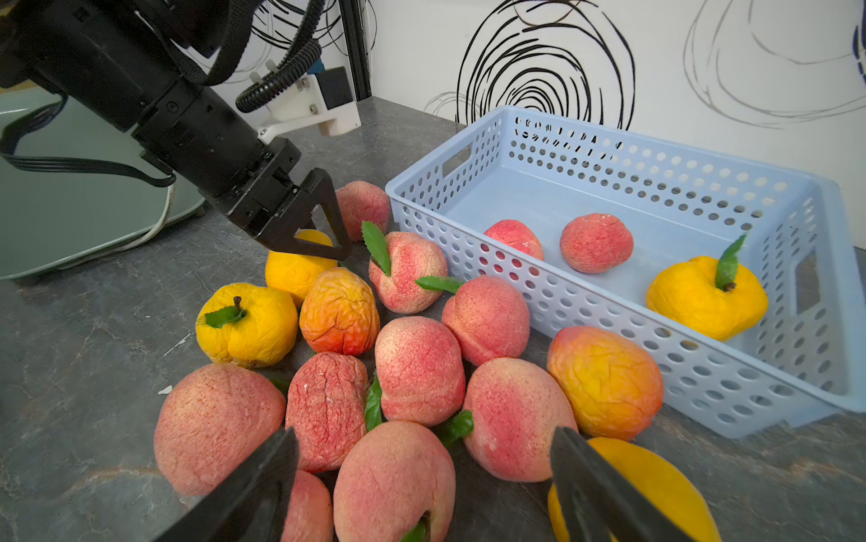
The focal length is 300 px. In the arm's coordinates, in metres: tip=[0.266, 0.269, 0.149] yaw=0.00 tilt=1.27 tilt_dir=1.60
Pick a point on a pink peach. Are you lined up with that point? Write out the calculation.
Pink peach: pixel (393, 478)
Going straight down, the gripper lands at: (436, 505)
Error right in the picture ≈ -0.021 m
Error up in the picture ≈ 0.008 m
Picture right, in the arm's axes = (cos(yaw), sin(yaw)) = (cos(0.00), sin(0.00)) = (1.000, 0.000)
Picture up, in the arm's axes = (-sin(yaw), cos(yaw)) = (0.000, 1.000)
Move = error right × picture right + error up × picture up = -0.021 × (1.000, 0.000) + 0.008 × (0.000, 1.000) = (-0.021, 0.008) m
Goal = tip + move = (0.266, 0.269) + (-0.021, 0.008) = (0.245, 0.277) m
Distance to move = √((-0.021)² + 0.008²) = 0.022 m
Lined up (within 0.02 m)? 0.022 ≥ 0.02, so no
